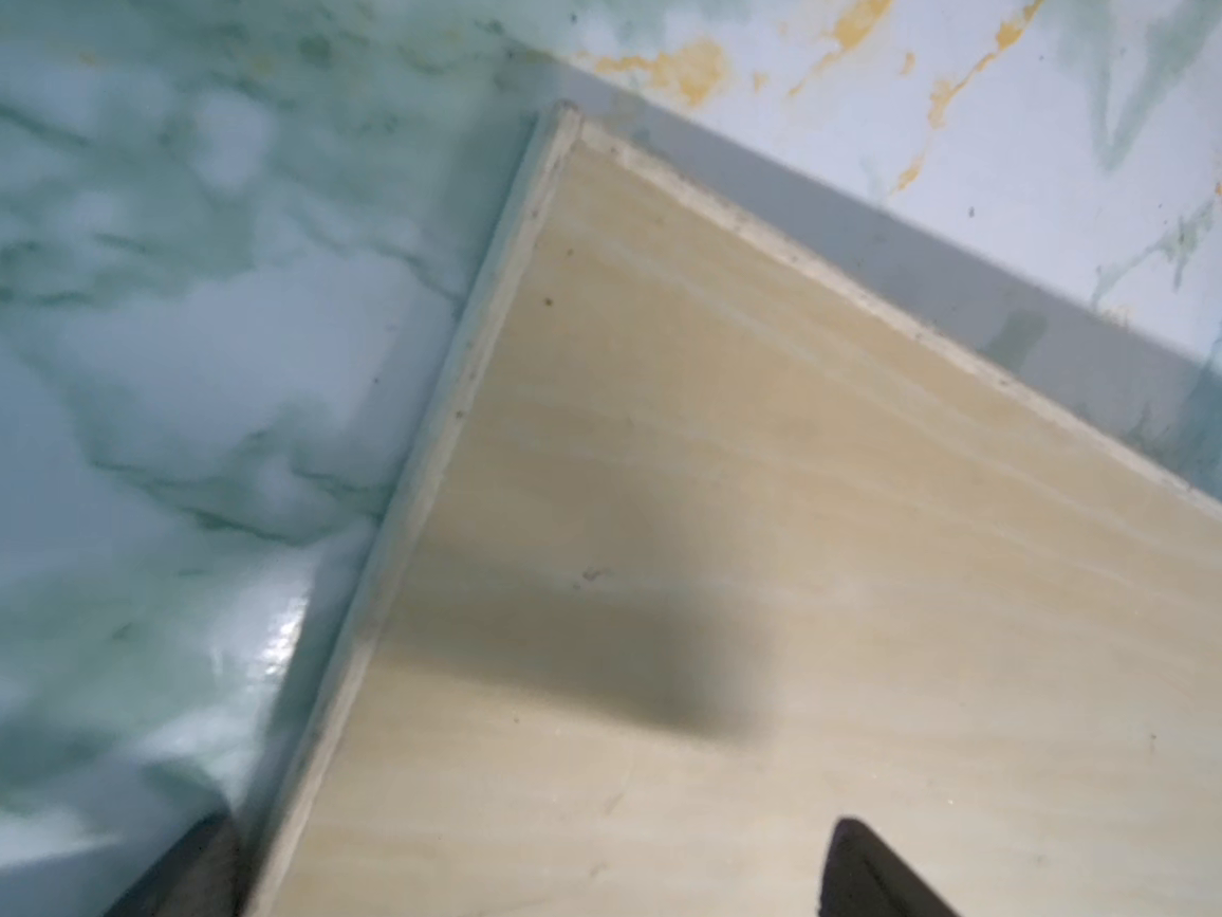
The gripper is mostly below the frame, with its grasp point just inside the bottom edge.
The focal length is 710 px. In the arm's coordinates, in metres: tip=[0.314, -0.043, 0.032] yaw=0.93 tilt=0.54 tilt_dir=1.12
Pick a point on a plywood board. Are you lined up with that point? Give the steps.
Plywood board: pixel (776, 581)
Where the gripper would land: (465, 777)
Offset right in the image: about 0.056 m
Offset up in the image: about 0.019 m
Image right, in the arm's axes = (cos(yaw), sin(yaw)) = (cos(0.93), sin(0.93)) = (0.598, 0.802)
Image up, in the arm's axes = (-sin(yaw), cos(yaw)) = (-0.802, 0.598)
Move = offset right * image right + offset up * image up = 0.056 * (0.598, 0.802) + 0.019 * (-0.802, 0.598) = (0.018, 0.056) m
Target = tip + move = (0.314, -0.043) + (0.018, 0.056) = (0.332, 0.013) m
Distance to move = sqrt(0.018^2 + 0.056^2) = 0.059 m
Lined up (within 0.02 m)? 0.059 >= 0.02, so no
